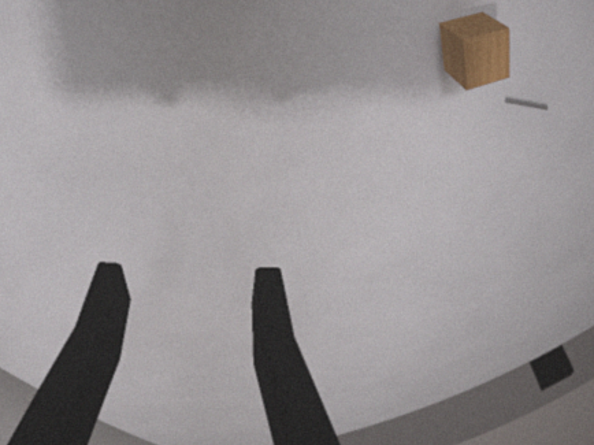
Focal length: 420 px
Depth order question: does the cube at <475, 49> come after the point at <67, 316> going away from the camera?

No

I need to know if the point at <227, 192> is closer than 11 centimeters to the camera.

No

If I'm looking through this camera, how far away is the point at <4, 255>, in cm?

Approximately 22.9 centimeters

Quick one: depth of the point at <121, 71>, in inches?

Approximately 6.5 inches

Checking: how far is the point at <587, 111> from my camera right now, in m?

Approximately 0.229 meters

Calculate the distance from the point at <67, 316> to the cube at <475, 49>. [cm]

Approximately 31.6 centimeters

